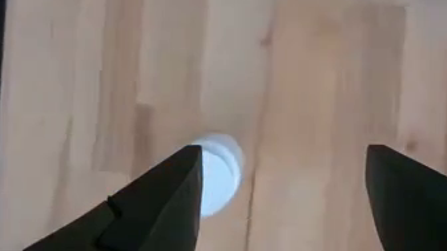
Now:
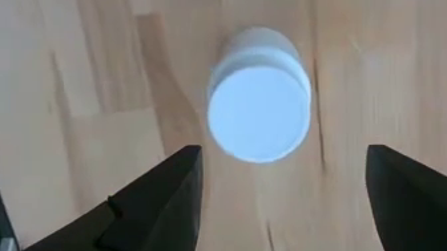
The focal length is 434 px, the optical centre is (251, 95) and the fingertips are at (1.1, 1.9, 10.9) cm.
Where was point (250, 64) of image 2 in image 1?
[210, 151]
